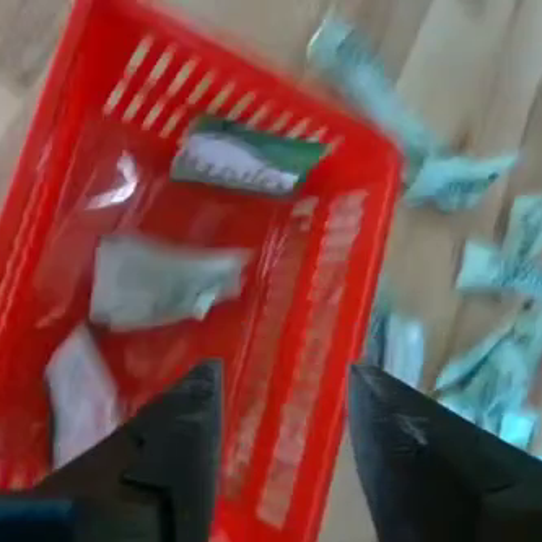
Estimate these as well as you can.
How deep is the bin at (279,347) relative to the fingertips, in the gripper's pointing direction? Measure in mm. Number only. 91
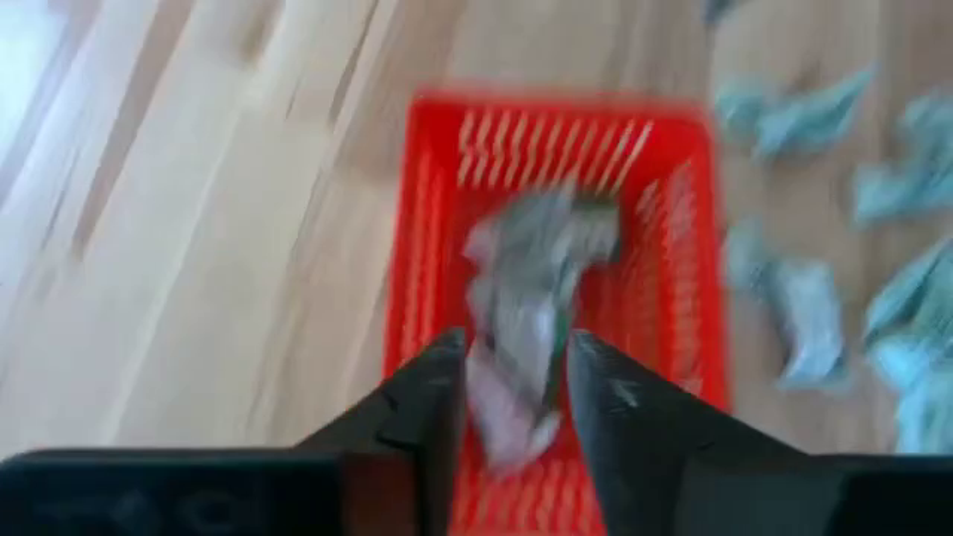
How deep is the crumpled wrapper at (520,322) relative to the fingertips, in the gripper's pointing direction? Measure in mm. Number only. 88
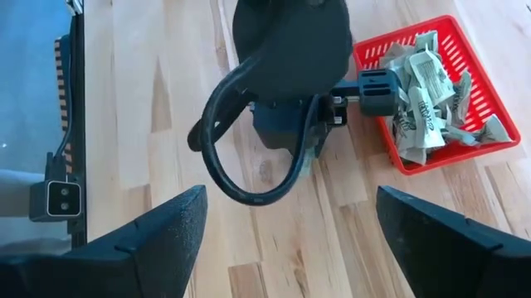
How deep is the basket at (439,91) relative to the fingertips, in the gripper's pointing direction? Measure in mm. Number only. 178
